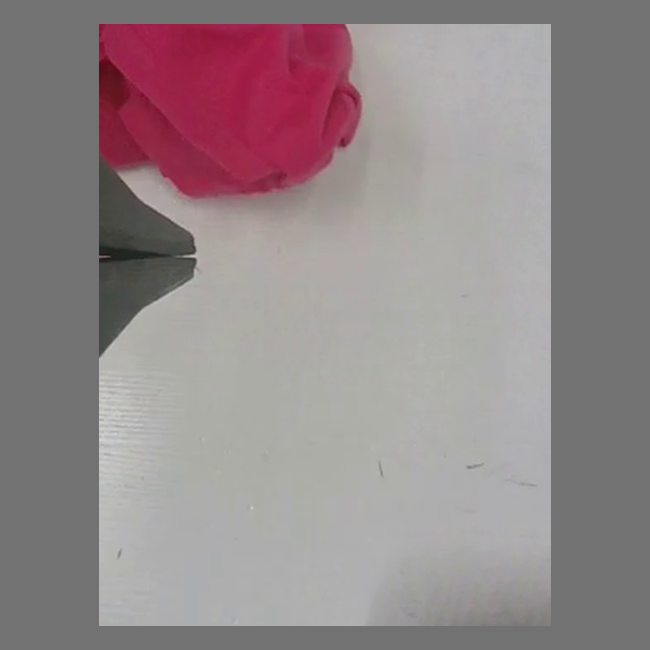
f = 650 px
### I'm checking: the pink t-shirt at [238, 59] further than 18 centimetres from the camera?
yes

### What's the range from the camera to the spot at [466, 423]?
46.7 centimetres

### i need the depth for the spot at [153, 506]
40.4 centimetres

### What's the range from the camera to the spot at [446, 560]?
46.1 centimetres

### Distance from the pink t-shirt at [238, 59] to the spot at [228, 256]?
13.3 centimetres

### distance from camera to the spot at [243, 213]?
42.2 centimetres

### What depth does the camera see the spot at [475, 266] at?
47.1 centimetres

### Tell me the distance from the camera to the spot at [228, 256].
41.9 centimetres

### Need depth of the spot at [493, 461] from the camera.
47.2 centimetres

